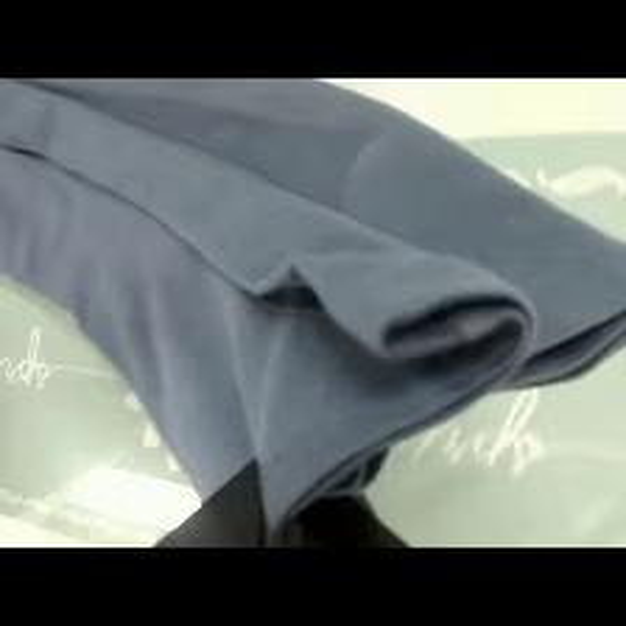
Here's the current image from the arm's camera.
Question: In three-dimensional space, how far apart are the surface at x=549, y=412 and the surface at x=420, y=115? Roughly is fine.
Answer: roughly 144 mm

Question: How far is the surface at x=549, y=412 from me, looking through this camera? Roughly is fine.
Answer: I'd estimate 288 mm.

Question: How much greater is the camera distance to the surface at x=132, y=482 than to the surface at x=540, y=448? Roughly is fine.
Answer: Looks like 134 mm.

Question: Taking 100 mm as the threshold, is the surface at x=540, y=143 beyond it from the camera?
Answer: yes

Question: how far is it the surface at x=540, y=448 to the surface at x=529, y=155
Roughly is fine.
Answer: Around 130 mm, point to point.

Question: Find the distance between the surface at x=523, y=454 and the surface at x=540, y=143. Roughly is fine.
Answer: It's about 138 mm.

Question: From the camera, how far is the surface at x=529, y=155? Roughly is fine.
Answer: Roughly 263 mm.

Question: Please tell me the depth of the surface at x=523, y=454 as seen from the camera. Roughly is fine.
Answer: 298 mm.

